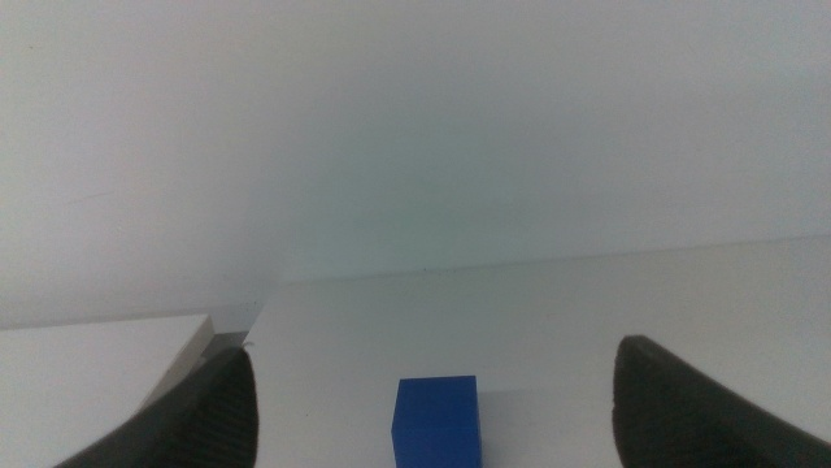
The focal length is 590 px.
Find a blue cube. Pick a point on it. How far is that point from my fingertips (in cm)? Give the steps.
Where the fingertips would meet: pixel (434, 387), depth ≈ 11.9 cm
Blue cube: pixel (436, 441), depth ≈ 33.9 cm
Forward = object depth - fingertip depth = 33.9 - 11.9 = 22.0 cm
Right of the fingertips ≈ 0.9 cm
Down from the fingertips ≈ 8.8 cm
Straight-line distance = sqrt(forward^2 + right^2 + down^2) = sqrt(22.0^2 + 0.9^2 + 8.8^2) = 23.7 cm
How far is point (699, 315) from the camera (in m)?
0.508
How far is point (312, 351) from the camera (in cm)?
52.5
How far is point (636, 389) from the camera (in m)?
0.107
